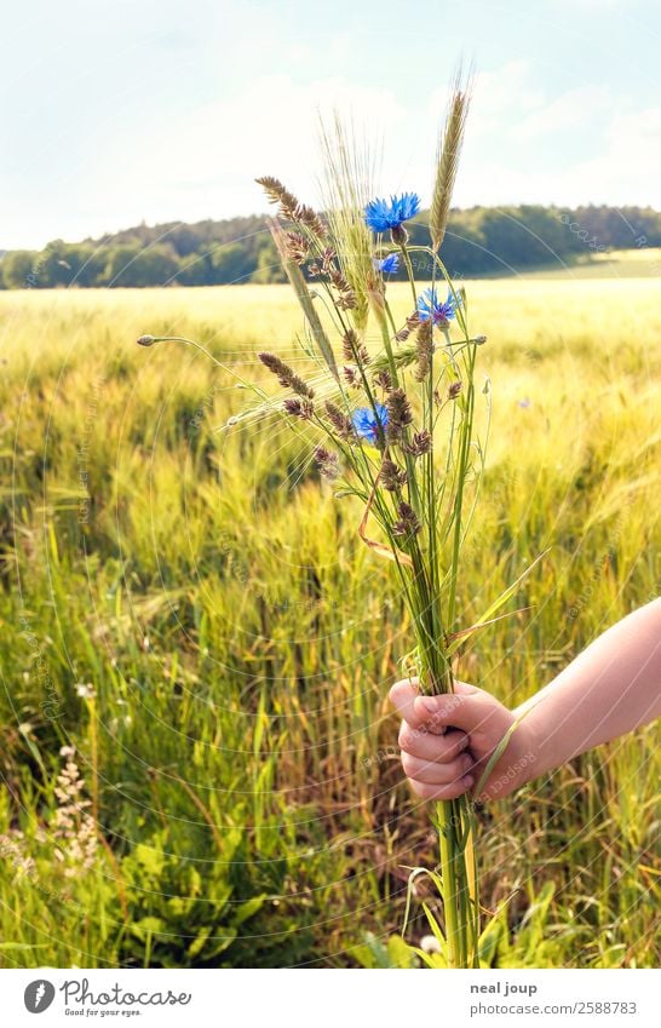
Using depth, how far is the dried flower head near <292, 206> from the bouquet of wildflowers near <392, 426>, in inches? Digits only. 4.8
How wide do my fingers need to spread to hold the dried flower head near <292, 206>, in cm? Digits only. 1.1
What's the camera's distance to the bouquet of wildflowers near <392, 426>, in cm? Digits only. 69.8
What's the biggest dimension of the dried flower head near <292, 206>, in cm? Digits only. 4.5
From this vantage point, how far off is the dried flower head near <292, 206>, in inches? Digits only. 27.5
